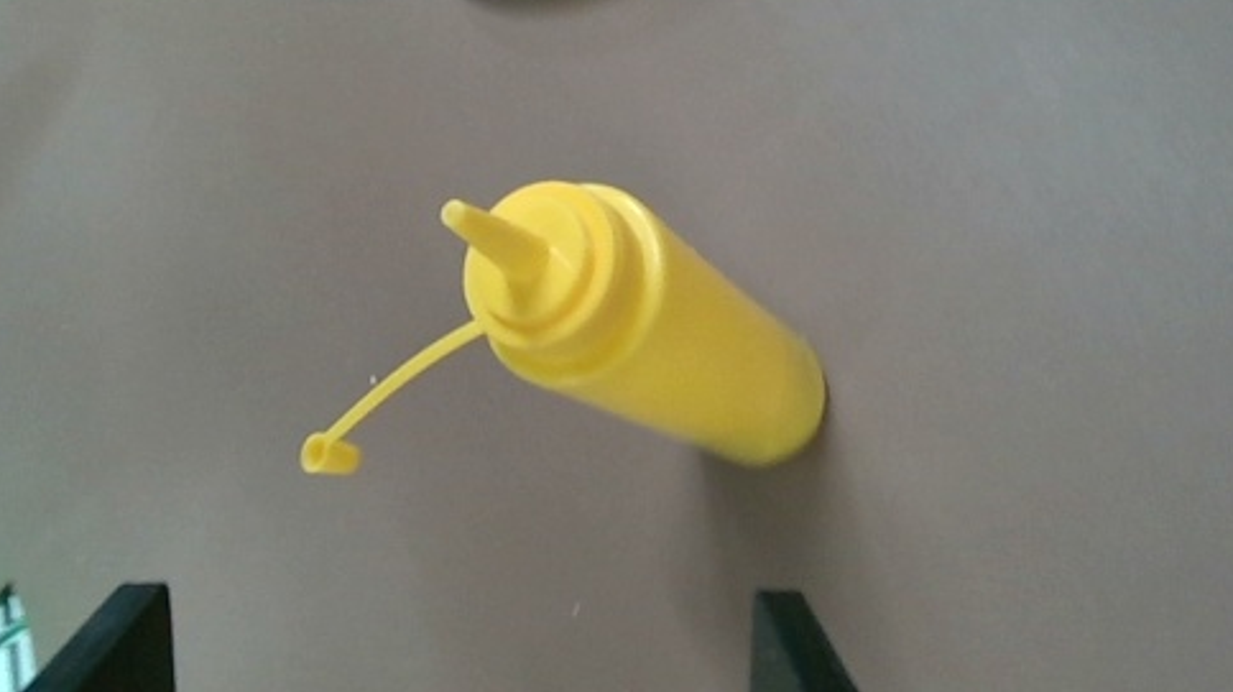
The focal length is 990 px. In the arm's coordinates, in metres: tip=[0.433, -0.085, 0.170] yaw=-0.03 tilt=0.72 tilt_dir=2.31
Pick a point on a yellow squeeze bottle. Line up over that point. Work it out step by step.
Yellow squeeze bottle: pixel (596, 305)
Going straight down, the gripper lands at: (797, 617)
Error right in the picture ≈ 0.011 m (measured parallel to the ground, though from here the point appears left of the landing spot)
Error up in the picture ≈ 0.058 m
Picture right, in the arm's axes = (cos(yaw), sin(yaw)) = (cos(-0.03), sin(-0.03)) = (1.000, -0.030)
Picture up, in the arm's axes = (-sin(yaw), cos(yaw)) = (0.030, 1.000)
Move = error right × picture right + error up × picture up = 0.011 × (1.000, -0.030) + 0.058 × (0.030, 1.000) = (0.013, 0.058) m
Goal = tip + move = (0.433, -0.085) + (0.013, 0.058) = (0.446, -0.027) m
Length of the move = √(0.013² + 0.058²) = 0.059 m
Lined up before the move (within 0.02 m)? 0.059 ≥ 0.02, so no
